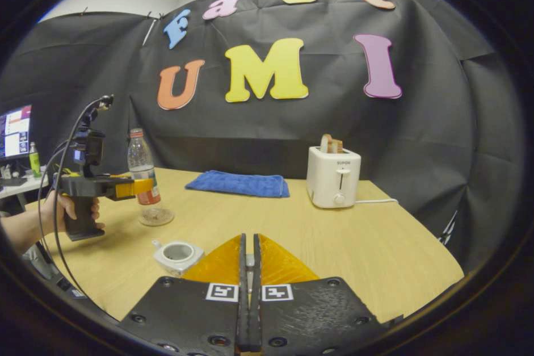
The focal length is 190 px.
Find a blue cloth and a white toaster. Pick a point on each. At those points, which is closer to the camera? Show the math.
Blue cloth: pixel (265, 186), depth ≈ 64.8 cm
White toaster: pixel (333, 167), depth ≈ 43.7 cm
Compare the depths: 43.7 < 64.8
Closer to the camera: white toaster
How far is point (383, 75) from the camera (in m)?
0.464
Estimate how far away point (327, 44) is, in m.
0.533
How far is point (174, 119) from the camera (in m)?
0.951
